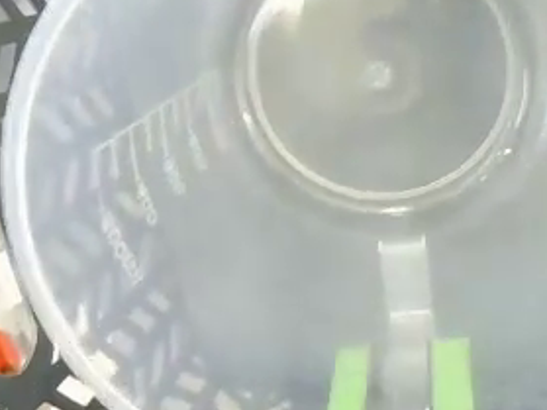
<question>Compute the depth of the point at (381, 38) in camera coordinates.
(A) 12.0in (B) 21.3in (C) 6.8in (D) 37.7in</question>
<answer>C</answer>
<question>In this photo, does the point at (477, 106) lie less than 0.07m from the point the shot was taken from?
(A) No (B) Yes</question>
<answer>A</answer>
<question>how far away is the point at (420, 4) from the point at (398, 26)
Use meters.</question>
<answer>0.008m</answer>
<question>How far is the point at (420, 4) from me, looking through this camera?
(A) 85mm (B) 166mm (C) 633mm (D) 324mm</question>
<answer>B</answer>
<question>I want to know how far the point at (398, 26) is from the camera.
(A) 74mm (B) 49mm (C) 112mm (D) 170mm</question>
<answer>D</answer>
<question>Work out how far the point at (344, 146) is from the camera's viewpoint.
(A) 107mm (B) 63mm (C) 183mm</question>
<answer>C</answer>
